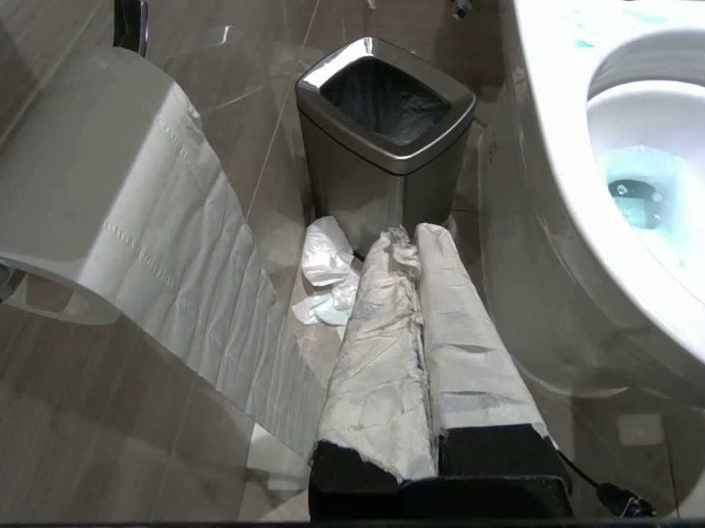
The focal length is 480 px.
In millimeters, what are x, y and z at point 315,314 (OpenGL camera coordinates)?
(-64, -89, -834)

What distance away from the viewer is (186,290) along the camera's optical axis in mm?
226

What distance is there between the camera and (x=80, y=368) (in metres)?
0.306

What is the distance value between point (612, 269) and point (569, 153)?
0.415 feet

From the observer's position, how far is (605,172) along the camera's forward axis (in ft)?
2.084

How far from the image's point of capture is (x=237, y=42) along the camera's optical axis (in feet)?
1.688

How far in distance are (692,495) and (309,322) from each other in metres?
0.653

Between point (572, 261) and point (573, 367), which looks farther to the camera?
point (573, 367)

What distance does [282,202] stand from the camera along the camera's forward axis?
0.744 metres

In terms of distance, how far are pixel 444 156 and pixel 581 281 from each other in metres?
0.310

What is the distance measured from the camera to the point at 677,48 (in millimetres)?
541

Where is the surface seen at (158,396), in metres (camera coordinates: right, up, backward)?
(-0.166, -0.114, -0.409)

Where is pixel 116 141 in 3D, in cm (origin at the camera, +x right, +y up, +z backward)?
(-8.8, 4.6, -18.0)

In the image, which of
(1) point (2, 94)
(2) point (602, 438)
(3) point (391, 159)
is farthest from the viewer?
(2) point (602, 438)

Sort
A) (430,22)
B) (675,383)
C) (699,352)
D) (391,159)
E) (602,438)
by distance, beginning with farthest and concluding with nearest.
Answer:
(430,22) → (602,438) → (391,159) → (675,383) → (699,352)

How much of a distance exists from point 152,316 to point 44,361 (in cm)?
12.9

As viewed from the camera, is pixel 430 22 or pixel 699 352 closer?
pixel 699 352

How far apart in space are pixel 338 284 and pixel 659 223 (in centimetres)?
49.6

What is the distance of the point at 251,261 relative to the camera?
1.040 feet

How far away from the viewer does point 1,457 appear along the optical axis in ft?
0.826

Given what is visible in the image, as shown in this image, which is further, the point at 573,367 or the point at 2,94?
the point at 573,367

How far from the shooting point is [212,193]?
24.2 centimetres

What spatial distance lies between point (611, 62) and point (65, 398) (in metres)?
0.614
